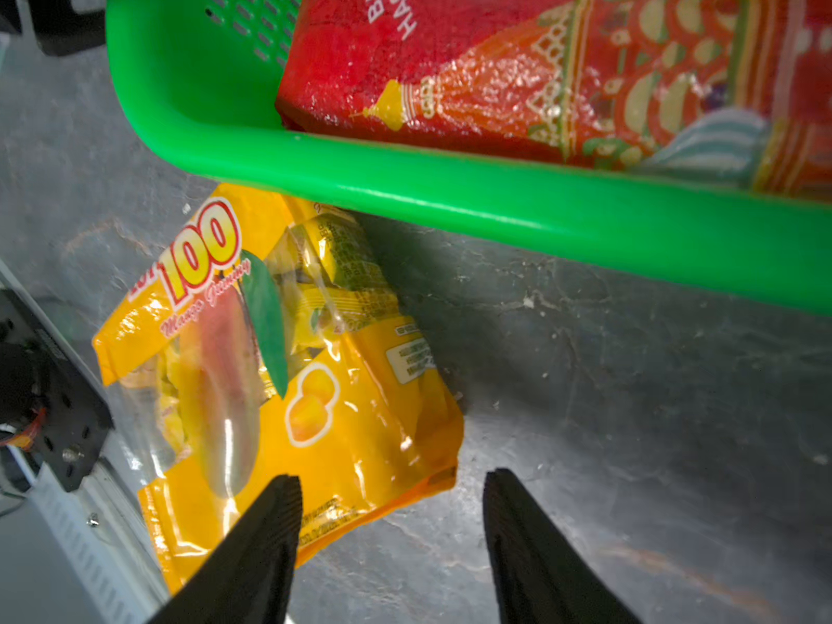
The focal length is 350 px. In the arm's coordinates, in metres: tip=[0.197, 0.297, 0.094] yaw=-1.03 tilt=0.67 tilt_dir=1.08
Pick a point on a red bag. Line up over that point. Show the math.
Red bag: at (748, 94)
Spot straight below the gripper: (423, 470)
Offset right in the image ≈ 0.085 m
Offset up in the image ≈ 0.096 m
Image right, in the arm's axes = (cos(yaw), sin(yaw)) = (cos(-1.03), sin(-1.03)) = (0.515, -0.857)
Image up, in the arm's axes = (-sin(yaw), cos(yaw)) = (0.857, 0.515)
Move = offset right · image right + offset up · image up = 0.085 · (0.515, -0.857) + 0.096 · (0.857, 0.515) = (0.126, -0.023) m
New position = tip + move = (0.197, 0.297) + (0.126, -0.023) = (0.323, 0.274) m
Length of the move = √(0.126² + (-0.023)²) = 0.128 m
Lined up before moving (within 0.02 m)? 0.128 ≥ 0.02, so no
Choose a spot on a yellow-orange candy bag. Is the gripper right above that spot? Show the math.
Yellow-orange candy bag: at (269, 360)
Spot straight below the gripper: (423, 470)
Offset right in the image ≈ -0.067 m
Offset up in the image ≈ 0.033 m
Image right, in the arm's axes = (cos(yaw), sin(yaw)) = (cos(-1.03), sin(-1.03)) = (0.515, -0.857)
Image up, in the arm's axes = (-sin(yaw), cos(yaw)) = (0.857, 0.515)
Move = offset right · image right + offset up · image up = -0.067 · (0.515, -0.857) + 0.033 · (0.857, 0.515) = (-0.006, 0.074) m
New position = tip + move = (0.197, 0.297) + (-0.006, 0.074) = (0.191, 0.371) m
Length of the move = √((-0.006)² + 0.074²) = 0.074 m
Lined up (within 0.02 m)? 0.074 ≥ 0.02, so no
